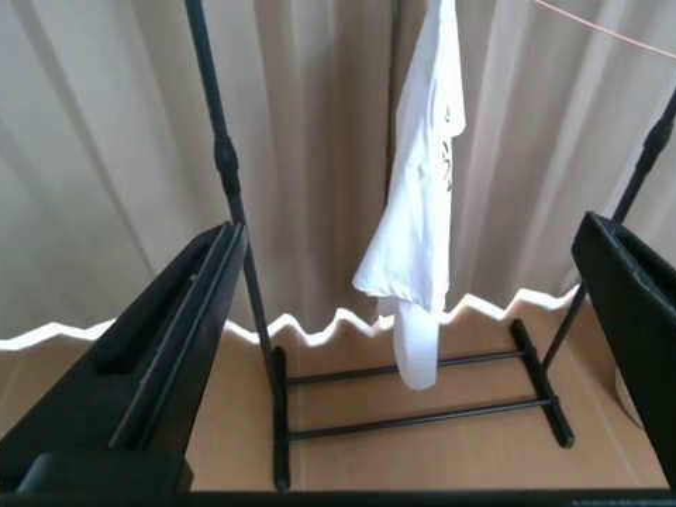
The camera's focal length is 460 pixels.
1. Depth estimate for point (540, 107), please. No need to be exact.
102 centimeters
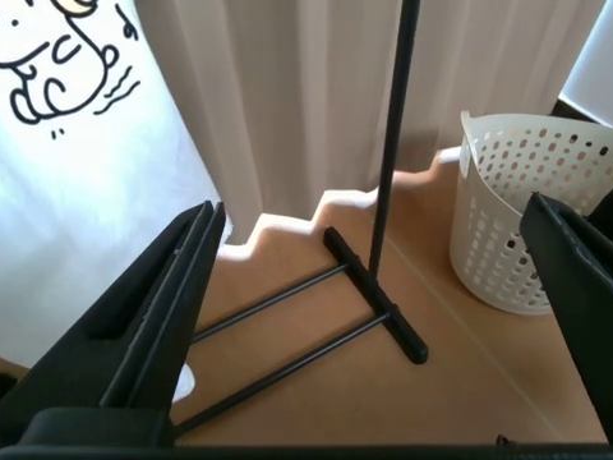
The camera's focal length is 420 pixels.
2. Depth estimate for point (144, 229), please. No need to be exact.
54 centimeters
